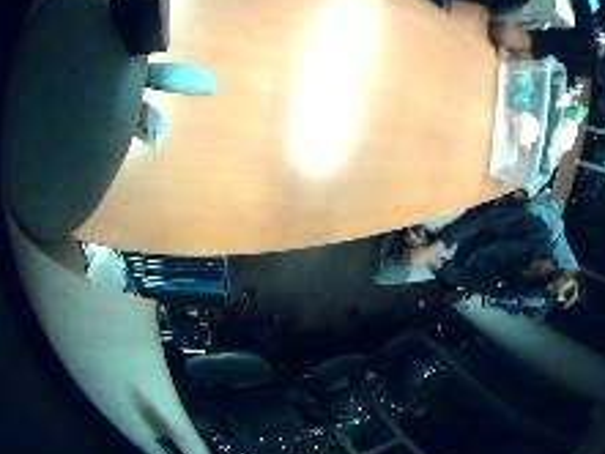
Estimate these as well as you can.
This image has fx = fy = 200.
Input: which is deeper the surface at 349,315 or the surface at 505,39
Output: surface at 349,315
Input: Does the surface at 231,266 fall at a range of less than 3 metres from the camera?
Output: Yes.
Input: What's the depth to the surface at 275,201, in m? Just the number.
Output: 0.38
